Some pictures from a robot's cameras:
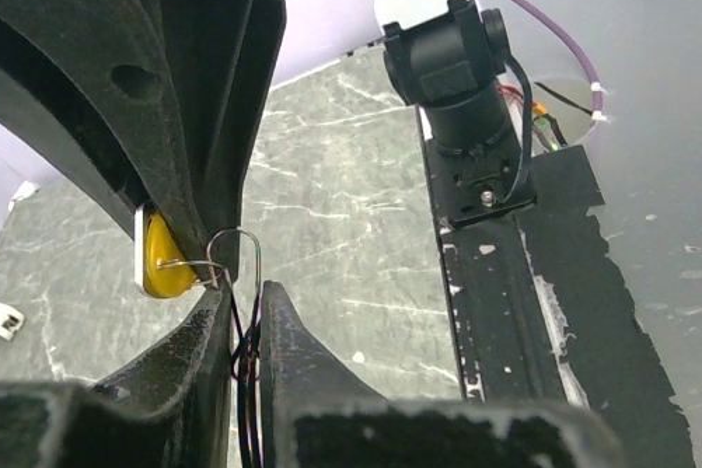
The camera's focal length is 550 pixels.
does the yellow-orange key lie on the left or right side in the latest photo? left
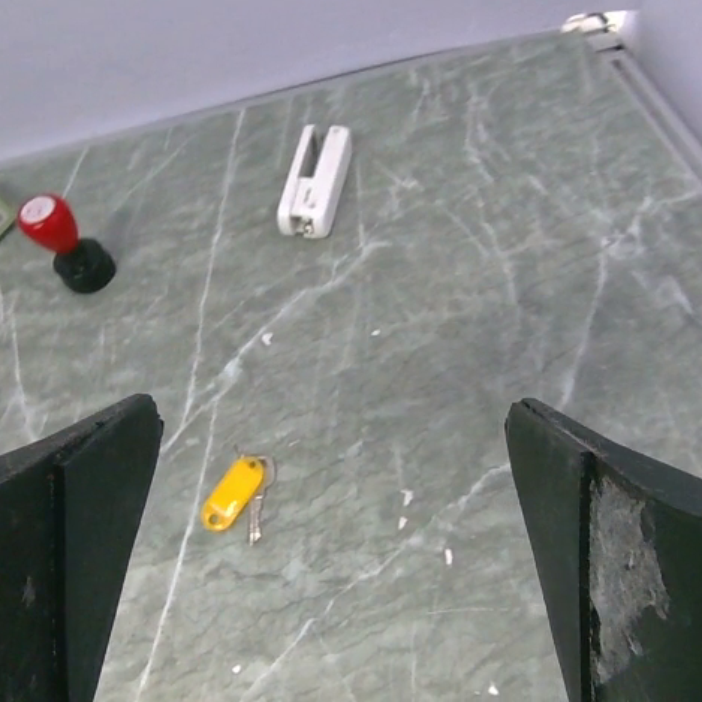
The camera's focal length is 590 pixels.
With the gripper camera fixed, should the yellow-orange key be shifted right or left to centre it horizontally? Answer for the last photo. right
